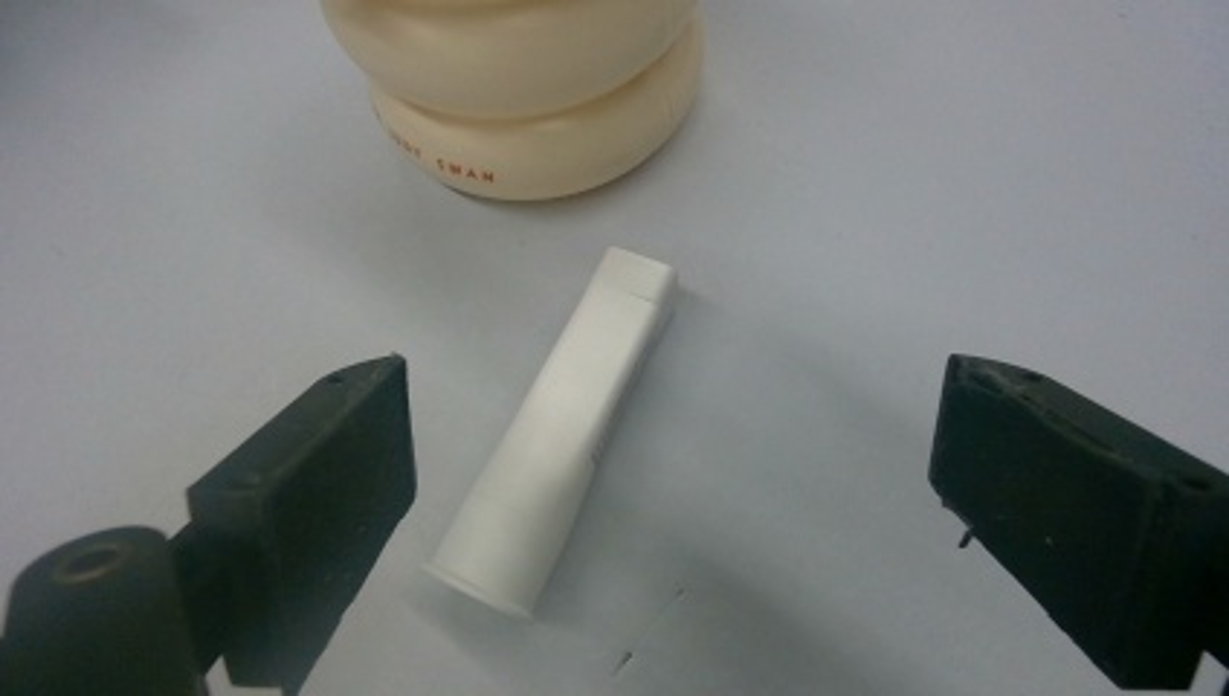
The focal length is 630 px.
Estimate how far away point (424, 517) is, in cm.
15.2
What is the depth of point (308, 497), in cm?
6.9
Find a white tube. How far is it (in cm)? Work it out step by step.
Location: (563, 448)
Edge pixels: (473, 599), (665, 265)
Size in the image = sqrt((665 - 473)^2 + (599 - 265)^2) = 385 px
Real size ≈ 8.6 cm
Distance = focal length * real size / size in the image = 630 * 8.6 / 385 = 14.1 cm
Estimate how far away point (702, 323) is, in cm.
17.0
